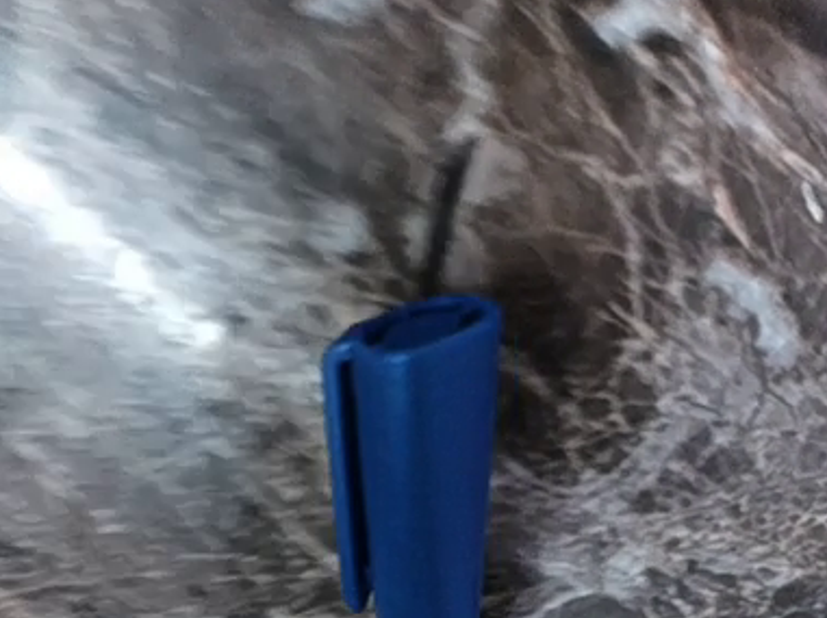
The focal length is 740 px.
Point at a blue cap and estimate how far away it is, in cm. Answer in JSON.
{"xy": [413, 371], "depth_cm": 5.6}
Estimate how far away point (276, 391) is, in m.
0.073
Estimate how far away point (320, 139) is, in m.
0.061
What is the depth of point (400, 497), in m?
0.062
